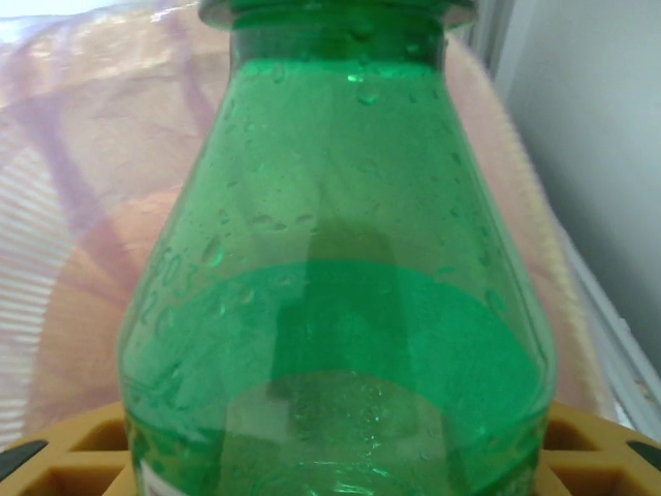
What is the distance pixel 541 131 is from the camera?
0.476 meters

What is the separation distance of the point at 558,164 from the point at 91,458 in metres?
0.513

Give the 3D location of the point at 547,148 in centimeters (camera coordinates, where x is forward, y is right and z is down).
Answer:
(47.3, 25.3, -11.6)

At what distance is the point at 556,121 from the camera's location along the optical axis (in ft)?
1.466

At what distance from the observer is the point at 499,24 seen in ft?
1.309

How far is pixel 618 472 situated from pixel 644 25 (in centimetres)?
37.4

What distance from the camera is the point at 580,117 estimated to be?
411mm

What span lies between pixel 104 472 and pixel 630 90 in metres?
0.436

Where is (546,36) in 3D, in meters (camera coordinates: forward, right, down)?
(0.407, 0.217, -0.213)

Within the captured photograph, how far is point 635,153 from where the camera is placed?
1.187 feet

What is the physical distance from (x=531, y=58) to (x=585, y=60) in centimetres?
7.8

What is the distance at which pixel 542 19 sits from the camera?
15.77 inches

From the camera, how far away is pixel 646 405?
0.331 metres

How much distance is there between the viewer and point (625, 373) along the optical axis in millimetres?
342

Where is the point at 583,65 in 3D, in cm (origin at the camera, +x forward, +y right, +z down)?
(38.1, 23.8, -17.2)

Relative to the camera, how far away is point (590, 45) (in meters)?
0.363
